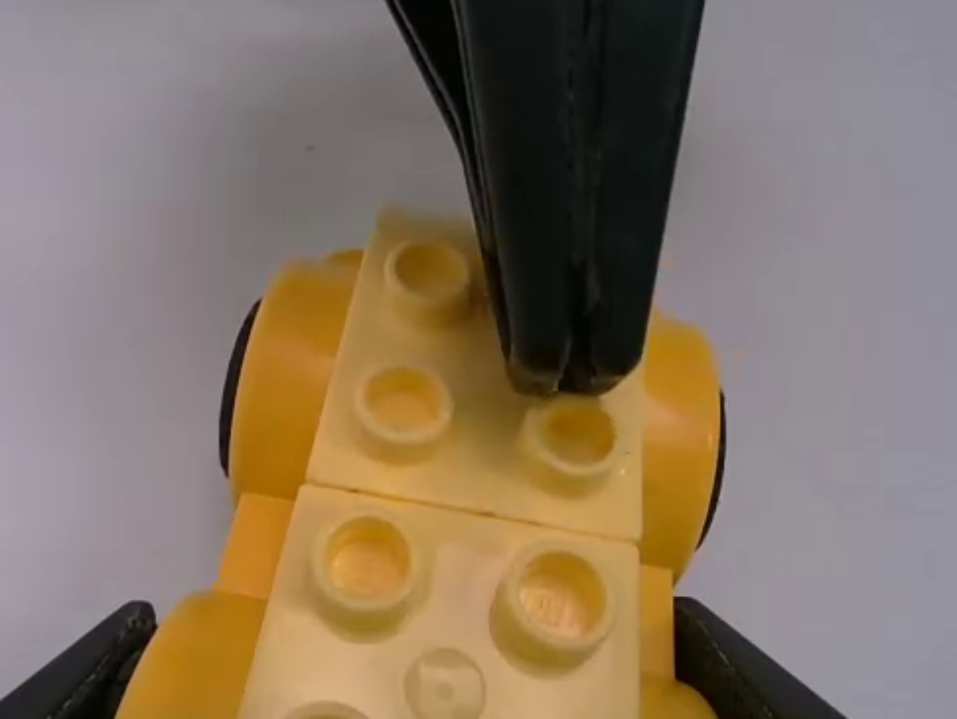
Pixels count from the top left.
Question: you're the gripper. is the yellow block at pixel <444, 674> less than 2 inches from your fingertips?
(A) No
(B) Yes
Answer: (B)

